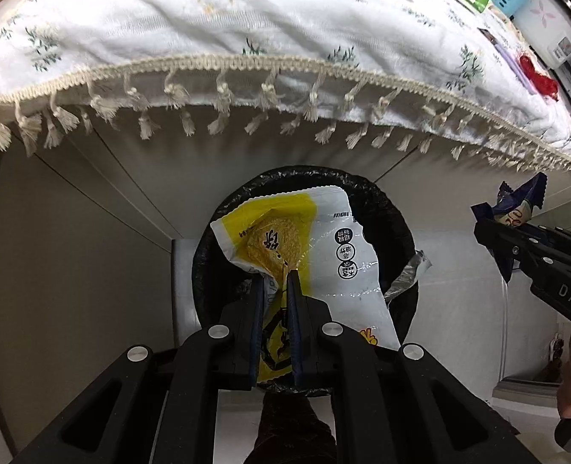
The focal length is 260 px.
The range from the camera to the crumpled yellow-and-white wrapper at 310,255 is 0.132 meters.
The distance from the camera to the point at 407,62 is 0.136 meters.
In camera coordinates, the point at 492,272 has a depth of 1.151 meters.
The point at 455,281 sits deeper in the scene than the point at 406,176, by 0.667 meters.
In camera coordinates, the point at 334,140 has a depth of 0.294 meters.
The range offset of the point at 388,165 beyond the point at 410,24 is 0.247 meters.
